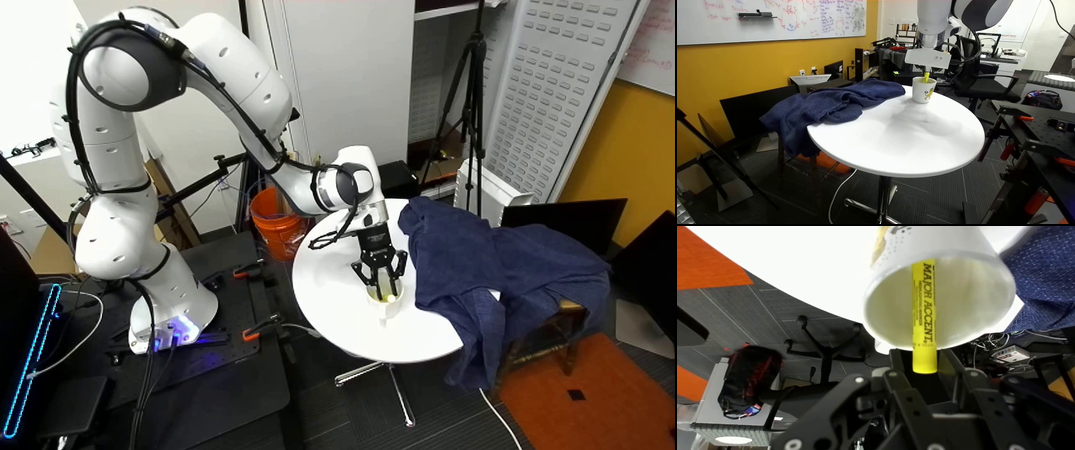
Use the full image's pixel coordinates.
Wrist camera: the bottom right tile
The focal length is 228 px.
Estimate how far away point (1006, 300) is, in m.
0.14
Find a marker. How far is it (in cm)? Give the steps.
Location: (924, 316)
Edges: (912, 316), (935, 316)
Size in the image = 935 - 912 = 23 px
True size ≈ 1.6 cm
Depth = focal length × true size / size in the image = 228 × 1.6 / 23 = 15.9 cm
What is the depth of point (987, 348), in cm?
175.8
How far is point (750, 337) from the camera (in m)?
1.73
